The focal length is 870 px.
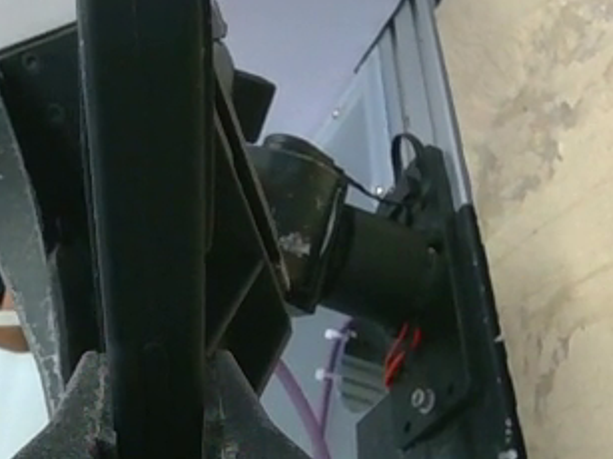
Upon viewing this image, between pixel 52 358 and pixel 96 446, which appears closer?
pixel 96 446

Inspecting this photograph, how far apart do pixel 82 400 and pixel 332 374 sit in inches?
19.64

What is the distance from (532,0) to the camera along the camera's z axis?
553 millimetres

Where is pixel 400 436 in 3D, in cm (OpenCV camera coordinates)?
(5.1, 11.7, 49.6)

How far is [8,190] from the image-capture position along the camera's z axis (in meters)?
0.217

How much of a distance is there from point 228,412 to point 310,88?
0.707 meters

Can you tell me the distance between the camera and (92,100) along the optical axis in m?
0.086

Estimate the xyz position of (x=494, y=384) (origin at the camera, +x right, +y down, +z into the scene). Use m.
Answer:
(0.090, 0.077, 0.444)

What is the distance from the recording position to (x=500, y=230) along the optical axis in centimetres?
49.7

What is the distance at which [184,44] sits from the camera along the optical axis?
8.5cm

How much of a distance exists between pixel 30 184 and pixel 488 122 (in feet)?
1.249

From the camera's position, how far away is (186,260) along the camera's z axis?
3.72 inches

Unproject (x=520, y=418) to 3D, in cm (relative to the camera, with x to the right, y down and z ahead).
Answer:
(9.8, 8.9, 42.2)

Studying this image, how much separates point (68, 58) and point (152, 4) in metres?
0.152

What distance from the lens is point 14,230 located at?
0.707 ft

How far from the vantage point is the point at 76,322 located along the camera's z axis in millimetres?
209

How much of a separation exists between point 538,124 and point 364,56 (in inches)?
11.95

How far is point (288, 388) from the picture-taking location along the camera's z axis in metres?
0.665

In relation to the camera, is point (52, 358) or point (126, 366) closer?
point (126, 366)

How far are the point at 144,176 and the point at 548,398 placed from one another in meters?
0.353
